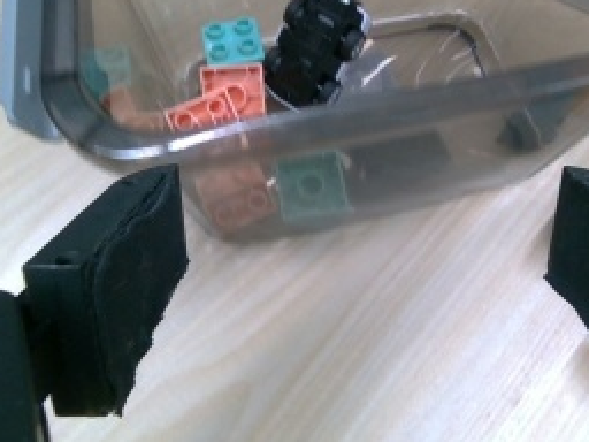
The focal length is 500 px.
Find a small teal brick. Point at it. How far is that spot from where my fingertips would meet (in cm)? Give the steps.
Where the fingertips would meet: pixel (366, 203), depth ≈ 11.4 cm
Small teal brick: pixel (231, 37), depth ≈ 28.1 cm
Forward = object depth - fingertip depth = 28.1 - 11.4 = 16.7 cm
Right of the fingertips ≈ -6.2 cm
Down from the fingertips ≈ -8.2 cm
Straight-line distance = √(forward² + right² + down²) = √(16.7² + (-6.2)² + (-8.2)²) = 19.6 cm
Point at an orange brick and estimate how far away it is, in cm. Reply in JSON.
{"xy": [238, 79], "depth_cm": 26.2}
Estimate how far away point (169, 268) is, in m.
0.090
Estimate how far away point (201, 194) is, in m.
0.186
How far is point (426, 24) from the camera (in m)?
0.320
